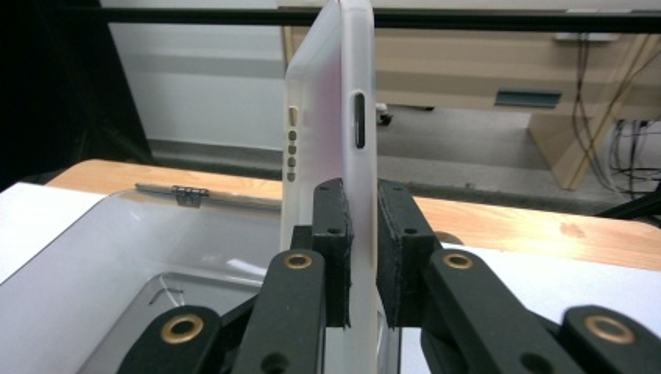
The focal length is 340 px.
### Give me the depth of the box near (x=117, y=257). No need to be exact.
around 28 centimeters

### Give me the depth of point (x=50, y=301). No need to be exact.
around 22 centimeters

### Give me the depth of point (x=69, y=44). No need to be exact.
around 110 centimeters

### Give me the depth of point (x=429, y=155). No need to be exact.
around 162 centimeters

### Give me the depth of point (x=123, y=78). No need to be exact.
around 123 centimeters

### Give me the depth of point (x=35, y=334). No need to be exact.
around 22 centimeters

